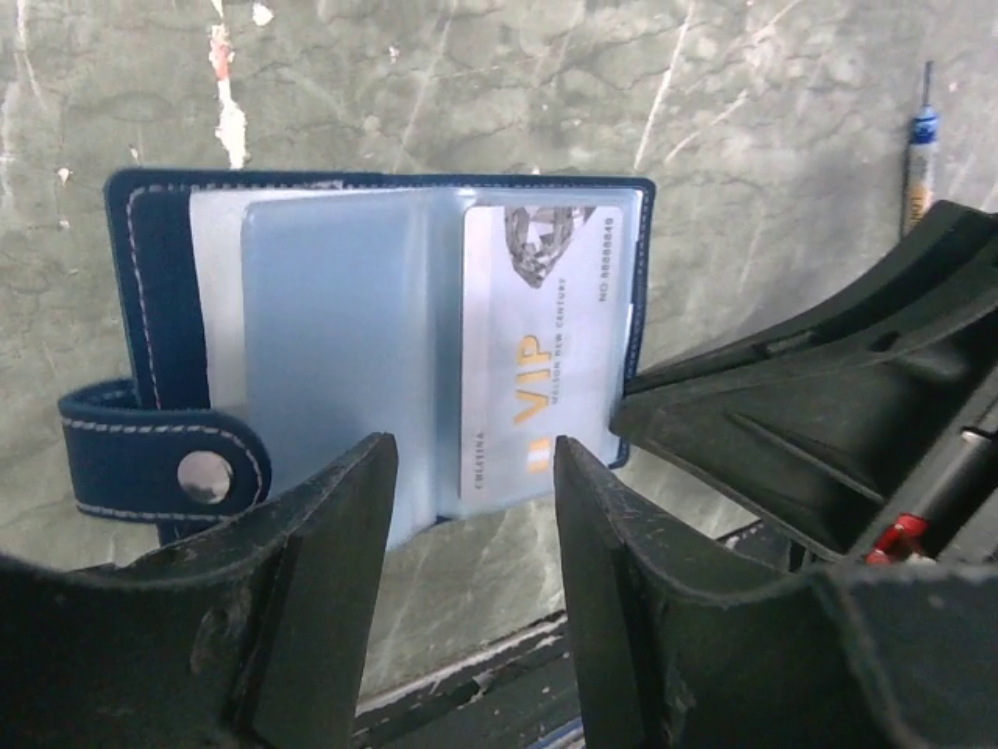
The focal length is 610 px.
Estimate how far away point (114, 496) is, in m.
0.103
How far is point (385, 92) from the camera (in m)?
0.148
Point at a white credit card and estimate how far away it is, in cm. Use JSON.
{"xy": [546, 281], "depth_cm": 17.1}
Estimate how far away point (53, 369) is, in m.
0.126
